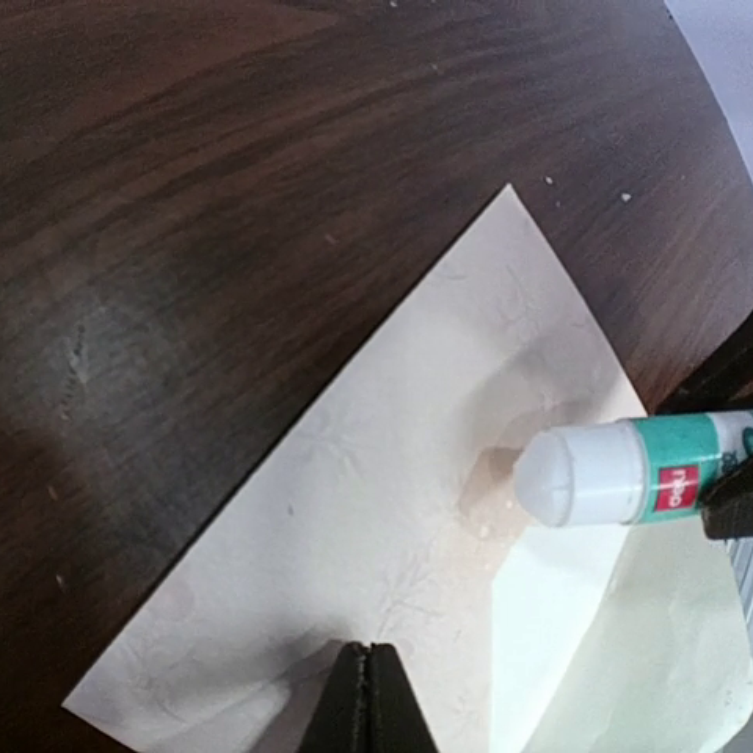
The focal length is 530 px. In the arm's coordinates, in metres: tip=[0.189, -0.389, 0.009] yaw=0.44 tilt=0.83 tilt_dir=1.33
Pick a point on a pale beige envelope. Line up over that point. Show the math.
Pale beige envelope: pixel (366, 501)
Where the gripper would land: (358, 661)
Gap right in the image: about 0.001 m
Gap up in the image: about 0.033 m
Image right, in the arm's axes = (cos(yaw), sin(yaw)) = (cos(0.44), sin(0.44)) = (0.905, 0.426)
Image up, in the arm's axes = (-sin(yaw), cos(yaw)) = (-0.426, 0.905)
Move = gap right * image right + gap up * image up = 0.001 * (0.905, 0.426) + 0.033 * (-0.426, 0.905) = (-0.013, 0.030) m
Goal = tip + move = (0.189, -0.389) + (-0.013, 0.030) = (0.176, -0.359) m
Distance to move = sqrt((-0.013)^2 + 0.030^2) = 0.033 m
Lined up before moving (within 0.02 m)? 0.033 >= 0.02, so no
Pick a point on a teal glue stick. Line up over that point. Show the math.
Teal glue stick: pixel (631, 472)
Where the gripper would land: (358, 661)
Gap right in the image: about 0.038 m
Gap up in the image: about 0.036 m
Image right, in the arm's axes = (cos(yaw), sin(yaw)) = (cos(0.44), sin(0.44)) = (0.905, 0.426)
Image up, in the arm's axes = (-sin(yaw), cos(yaw)) = (-0.426, 0.905)
Move = gap right * image right + gap up * image up = 0.038 * (0.905, 0.426) + 0.036 * (-0.426, 0.905) = (0.019, 0.049) m
Goal = tip + move = (0.189, -0.389) + (0.019, 0.049) = (0.208, -0.340) m
Distance to move = sqrt(0.019^2 + 0.049^2) = 0.053 m
Lined up before moving (within 0.02 m)? 0.053 >= 0.02, so no
